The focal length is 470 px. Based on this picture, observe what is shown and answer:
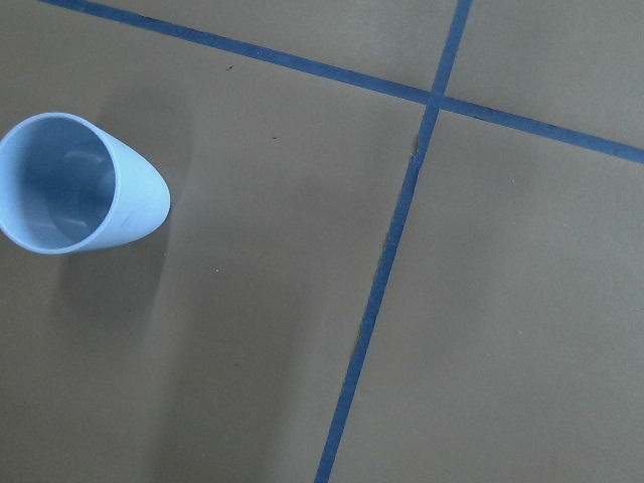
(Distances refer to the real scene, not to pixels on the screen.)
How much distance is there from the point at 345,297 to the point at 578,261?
17.4 centimetres

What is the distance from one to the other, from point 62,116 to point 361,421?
285 mm

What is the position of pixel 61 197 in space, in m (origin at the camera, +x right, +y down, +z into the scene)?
(-0.183, -0.030, 0.325)

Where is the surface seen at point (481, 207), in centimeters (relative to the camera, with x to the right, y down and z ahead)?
(11.8, -2.4, 34.8)

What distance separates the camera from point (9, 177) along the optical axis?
0.277 m

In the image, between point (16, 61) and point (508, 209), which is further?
point (16, 61)

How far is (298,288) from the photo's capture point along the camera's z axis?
35.5 cm

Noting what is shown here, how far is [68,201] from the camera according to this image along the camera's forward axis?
1.087 feet

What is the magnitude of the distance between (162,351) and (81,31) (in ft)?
0.856

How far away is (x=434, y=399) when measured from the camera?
0.348 m

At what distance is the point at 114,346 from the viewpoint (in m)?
0.362

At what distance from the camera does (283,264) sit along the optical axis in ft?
1.168

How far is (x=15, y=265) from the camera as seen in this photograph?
1.207 ft

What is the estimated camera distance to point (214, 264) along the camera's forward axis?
35.9 cm

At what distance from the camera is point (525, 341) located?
0.345m

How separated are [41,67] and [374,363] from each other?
0.350 m

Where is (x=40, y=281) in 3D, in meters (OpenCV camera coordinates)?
(-0.223, 0.033, 0.367)

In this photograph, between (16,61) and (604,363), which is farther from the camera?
(16,61)

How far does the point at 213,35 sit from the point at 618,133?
314 millimetres

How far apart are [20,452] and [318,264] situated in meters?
0.279
